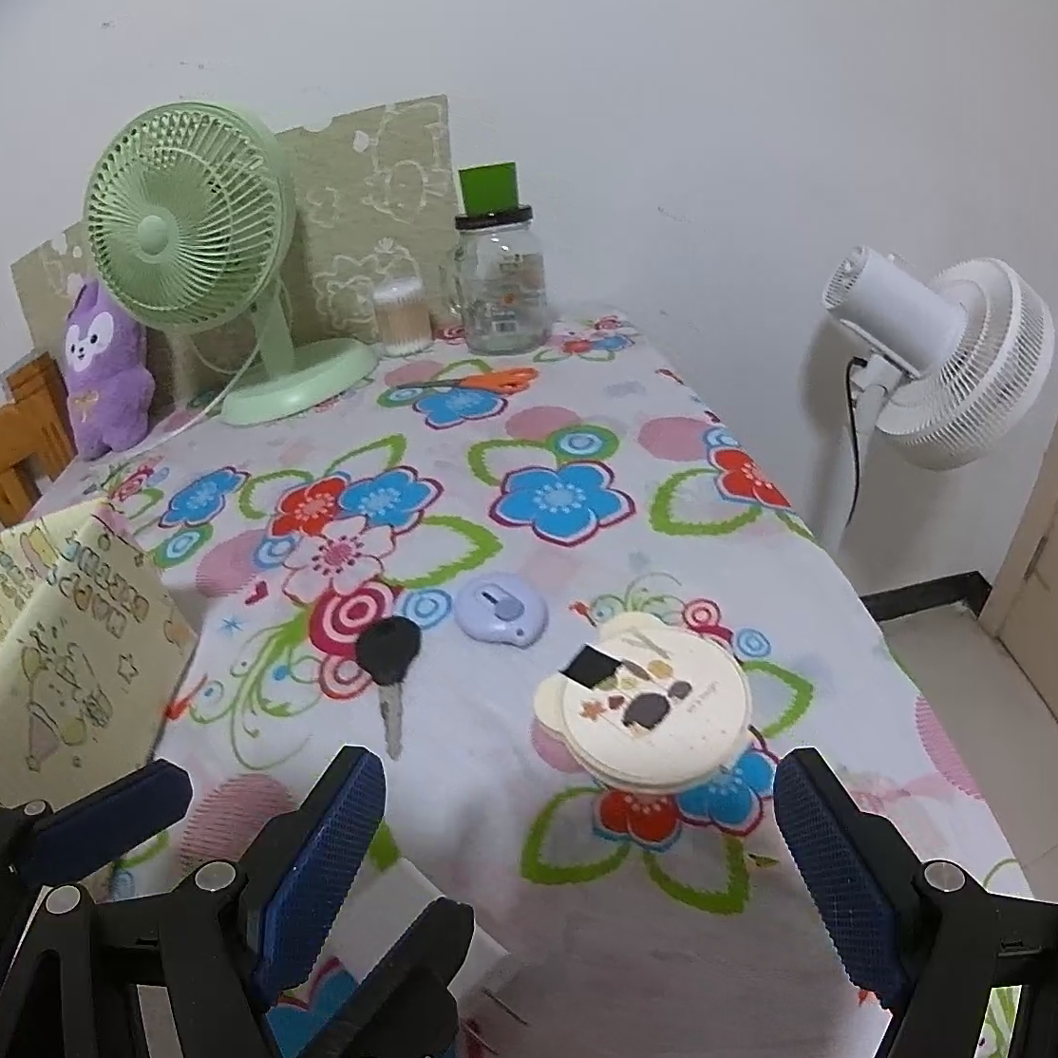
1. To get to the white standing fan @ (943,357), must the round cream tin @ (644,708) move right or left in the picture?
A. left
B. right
B
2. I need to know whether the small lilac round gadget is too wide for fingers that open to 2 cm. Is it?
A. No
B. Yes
B
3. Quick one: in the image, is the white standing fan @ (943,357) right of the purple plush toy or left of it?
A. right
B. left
A
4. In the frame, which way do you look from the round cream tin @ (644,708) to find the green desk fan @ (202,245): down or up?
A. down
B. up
B
